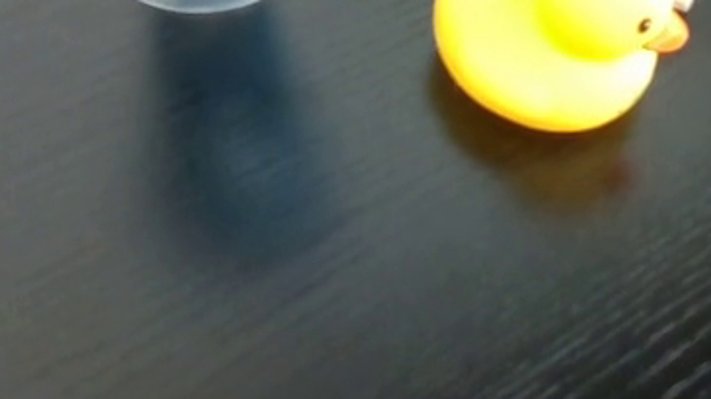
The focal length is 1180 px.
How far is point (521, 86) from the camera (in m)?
0.252
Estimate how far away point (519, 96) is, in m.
0.253
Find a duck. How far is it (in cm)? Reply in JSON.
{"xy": [554, 30], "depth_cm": 24.8}
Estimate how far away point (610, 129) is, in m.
0.263
